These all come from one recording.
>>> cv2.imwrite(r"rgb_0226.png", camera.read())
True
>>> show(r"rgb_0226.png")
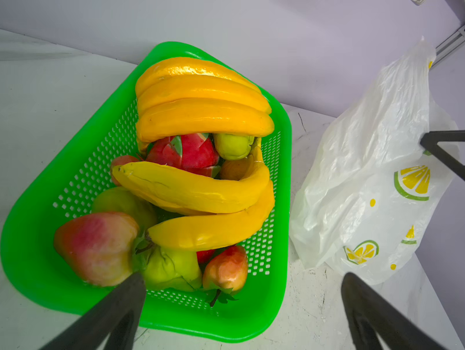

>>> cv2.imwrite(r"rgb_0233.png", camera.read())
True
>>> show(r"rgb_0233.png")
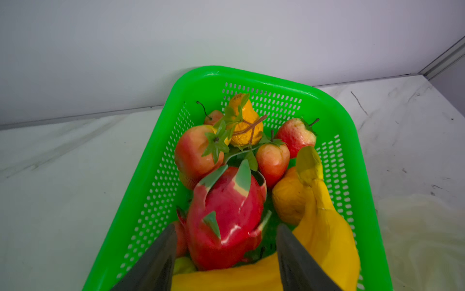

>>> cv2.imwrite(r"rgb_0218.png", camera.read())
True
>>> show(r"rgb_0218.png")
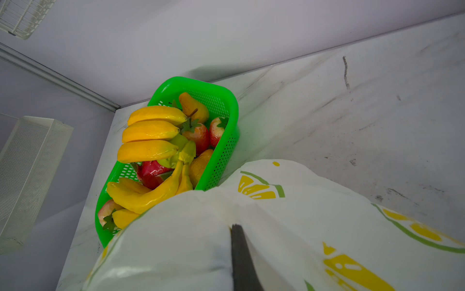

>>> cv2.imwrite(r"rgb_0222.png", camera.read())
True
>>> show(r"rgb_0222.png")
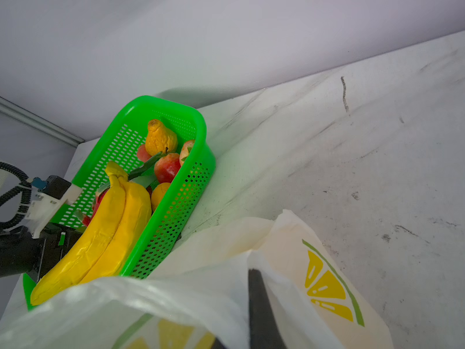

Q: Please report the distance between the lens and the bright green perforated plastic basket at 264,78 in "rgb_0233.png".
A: Roughly 0.258 m
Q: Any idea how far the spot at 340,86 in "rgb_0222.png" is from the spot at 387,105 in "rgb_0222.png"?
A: Roughly 0.078 m
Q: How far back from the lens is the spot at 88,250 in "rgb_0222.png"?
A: Roughly 0.268 m
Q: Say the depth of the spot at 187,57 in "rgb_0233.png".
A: Roughly 0.278 m
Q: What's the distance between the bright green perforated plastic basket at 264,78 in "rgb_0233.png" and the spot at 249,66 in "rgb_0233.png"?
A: Roughly 0.082 m
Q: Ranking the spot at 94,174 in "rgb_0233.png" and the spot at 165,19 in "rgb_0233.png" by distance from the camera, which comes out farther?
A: The spot at 94,174 in "rgb_0233.png"
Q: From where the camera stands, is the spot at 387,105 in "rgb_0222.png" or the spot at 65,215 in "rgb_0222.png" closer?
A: The spot at 387,105 in "rgb_0222.png"
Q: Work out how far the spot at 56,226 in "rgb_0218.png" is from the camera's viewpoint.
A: Roughly 0.559 m
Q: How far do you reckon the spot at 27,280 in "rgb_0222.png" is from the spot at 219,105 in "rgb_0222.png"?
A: Roughly 0.449 m
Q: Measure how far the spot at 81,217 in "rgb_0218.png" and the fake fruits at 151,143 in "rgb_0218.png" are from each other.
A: Roughly 0.576 m
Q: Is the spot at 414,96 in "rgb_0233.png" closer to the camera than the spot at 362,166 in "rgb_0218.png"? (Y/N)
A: N
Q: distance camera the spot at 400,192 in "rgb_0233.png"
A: Roughly 0.304 m
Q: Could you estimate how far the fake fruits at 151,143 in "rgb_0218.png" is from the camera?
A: Roughly 0.273 m
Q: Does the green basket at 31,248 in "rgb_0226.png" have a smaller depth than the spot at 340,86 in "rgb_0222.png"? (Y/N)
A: Y
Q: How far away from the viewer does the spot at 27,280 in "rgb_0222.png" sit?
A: Roughly 0.358 m
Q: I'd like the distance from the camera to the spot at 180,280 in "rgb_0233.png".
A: Roughly 0.141 m
